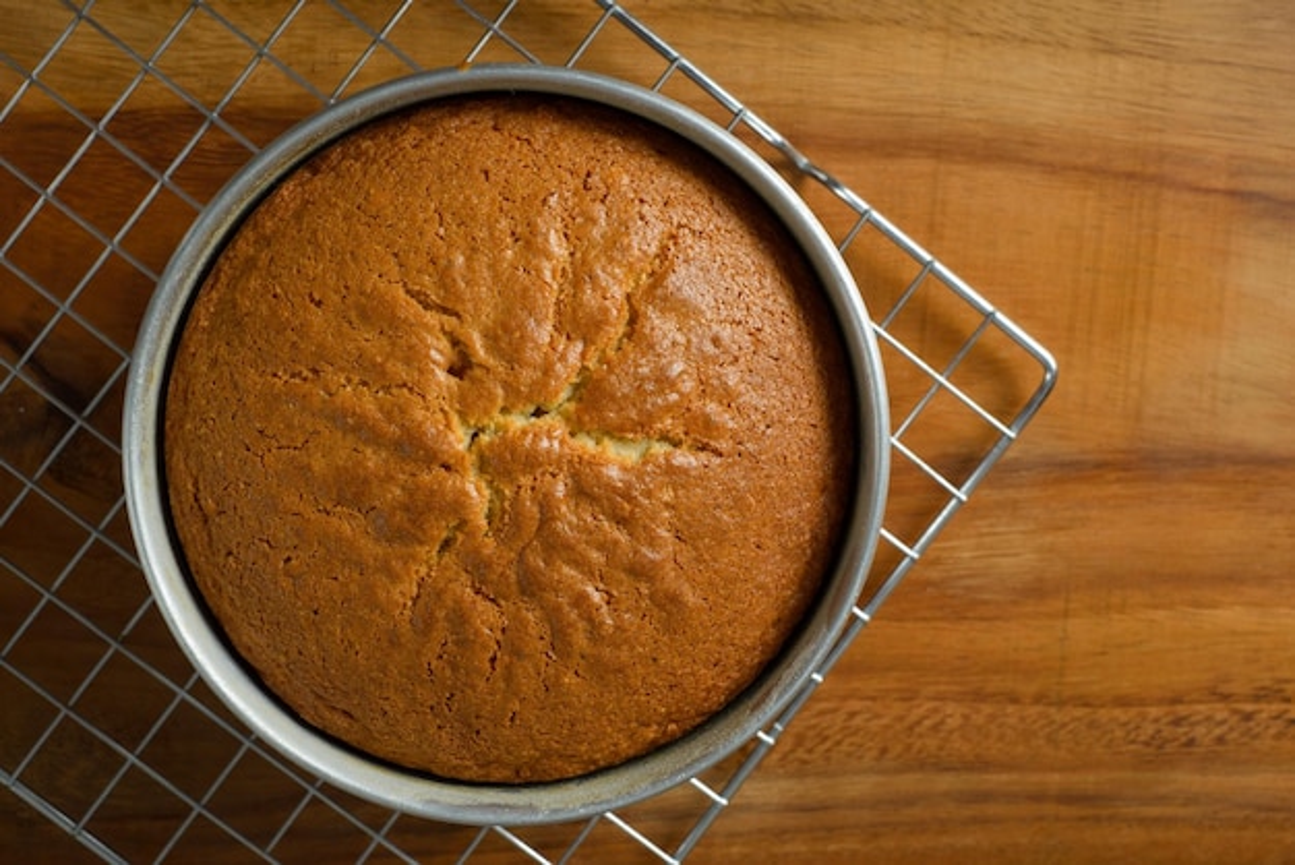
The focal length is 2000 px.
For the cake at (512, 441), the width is 7.5in.
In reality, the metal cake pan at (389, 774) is 8.5in wide.
